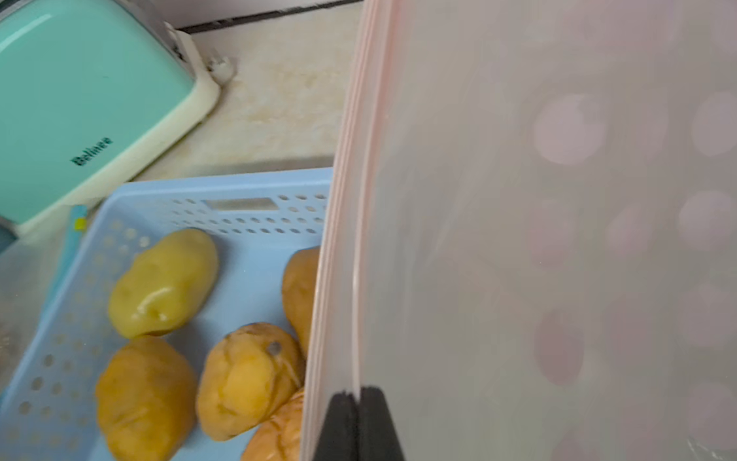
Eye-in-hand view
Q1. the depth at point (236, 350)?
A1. Around 0.273 m

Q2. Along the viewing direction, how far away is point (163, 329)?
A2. Around 0.353 m

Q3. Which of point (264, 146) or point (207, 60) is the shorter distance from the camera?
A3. Point (264, 146)

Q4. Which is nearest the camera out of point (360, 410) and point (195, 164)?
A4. Point (360, 410)

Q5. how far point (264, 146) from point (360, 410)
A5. Around 0.391 m

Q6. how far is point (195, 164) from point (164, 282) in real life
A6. Around 0.170 m

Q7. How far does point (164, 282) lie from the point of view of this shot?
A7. Around 0.349 m

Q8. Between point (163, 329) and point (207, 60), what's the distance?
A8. Around 0.323 m

